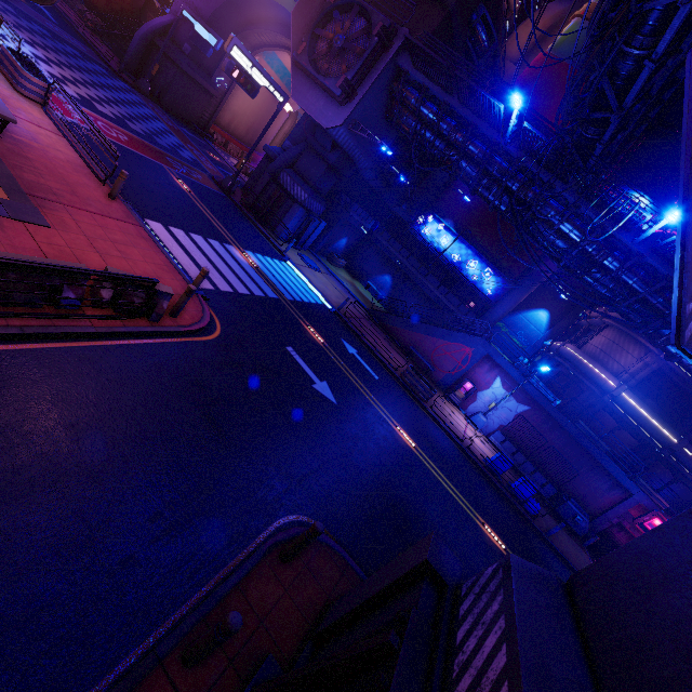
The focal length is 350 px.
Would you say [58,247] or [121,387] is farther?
[58,247]

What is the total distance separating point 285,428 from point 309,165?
66.9 feet

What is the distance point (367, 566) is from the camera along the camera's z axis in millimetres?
8039

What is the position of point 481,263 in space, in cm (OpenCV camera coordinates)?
(1398, -852, 3566)

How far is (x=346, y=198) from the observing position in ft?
93.5

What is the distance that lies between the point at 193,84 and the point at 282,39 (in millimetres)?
9027

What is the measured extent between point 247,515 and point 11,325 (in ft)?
17.9

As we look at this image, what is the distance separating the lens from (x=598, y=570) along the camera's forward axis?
3785mm

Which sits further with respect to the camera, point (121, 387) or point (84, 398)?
point (121, 387)

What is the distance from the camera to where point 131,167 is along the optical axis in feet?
51.9

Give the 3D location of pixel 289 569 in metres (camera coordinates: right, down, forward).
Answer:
(-1.05, 4.12, 6.39)

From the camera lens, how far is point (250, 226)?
884 inches

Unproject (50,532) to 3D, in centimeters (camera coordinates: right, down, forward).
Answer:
(-393, 248, 459)

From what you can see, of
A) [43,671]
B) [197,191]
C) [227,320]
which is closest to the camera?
[43,671]

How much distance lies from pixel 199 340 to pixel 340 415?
17.7 ft

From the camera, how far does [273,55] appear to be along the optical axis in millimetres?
34188

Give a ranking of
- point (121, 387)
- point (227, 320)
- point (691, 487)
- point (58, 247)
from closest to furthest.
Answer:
1. point (121, 387)
2. point (58, 247)
3. point (227, 320)
4. point (691, 487)

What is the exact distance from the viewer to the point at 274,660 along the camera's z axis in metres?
5.01

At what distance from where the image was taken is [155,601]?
15.9 ft

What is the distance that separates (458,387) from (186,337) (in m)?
19.7

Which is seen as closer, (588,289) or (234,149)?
(588,289)

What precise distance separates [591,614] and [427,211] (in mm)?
38708

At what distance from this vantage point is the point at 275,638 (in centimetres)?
536
